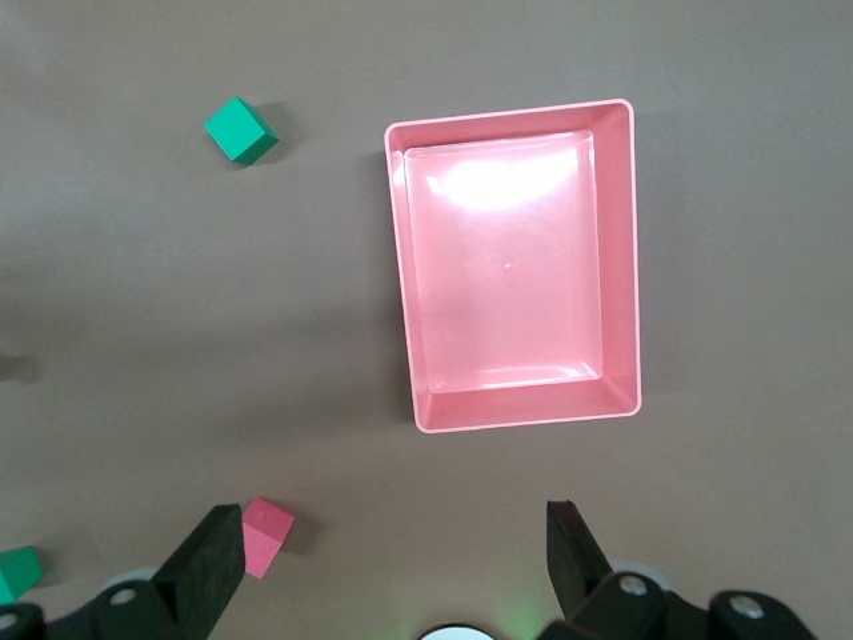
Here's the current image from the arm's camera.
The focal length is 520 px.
end effector tip to the pink bin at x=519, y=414 distance: 43.2 cm.
